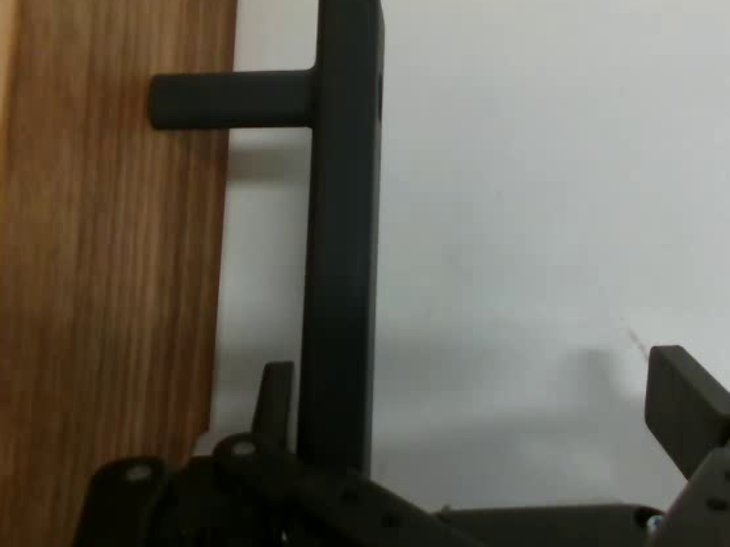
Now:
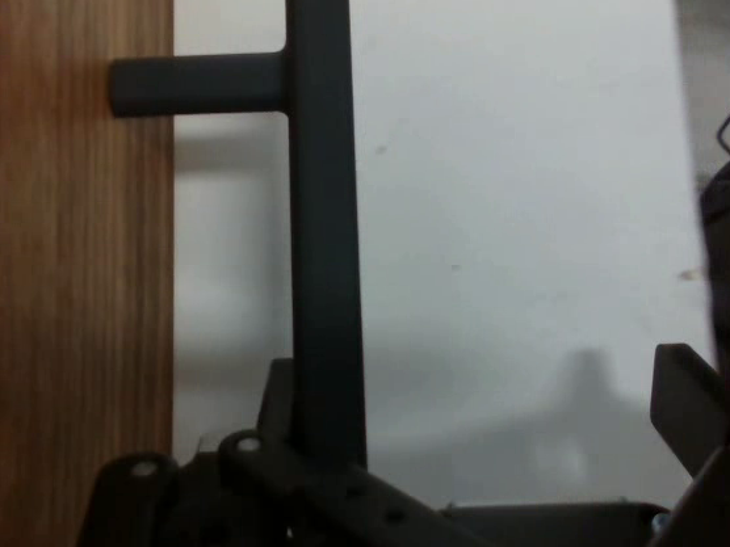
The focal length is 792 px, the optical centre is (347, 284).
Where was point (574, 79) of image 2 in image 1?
out of view
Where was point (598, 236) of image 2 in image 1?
out of view
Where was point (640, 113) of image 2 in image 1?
out of view
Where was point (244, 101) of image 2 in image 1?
moved
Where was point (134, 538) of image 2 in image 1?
on the gripper
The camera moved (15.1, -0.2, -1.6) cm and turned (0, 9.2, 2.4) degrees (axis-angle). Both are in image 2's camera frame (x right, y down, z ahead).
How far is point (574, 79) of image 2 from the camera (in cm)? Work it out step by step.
Same point in image 1: out of view, so can't triangulate
Estimated depth ≈ 25.0 cm
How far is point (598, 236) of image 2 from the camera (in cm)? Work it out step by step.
Same point in image 1: out of view, so can't triangulate
Estimated depth ≈ 24.0 cm
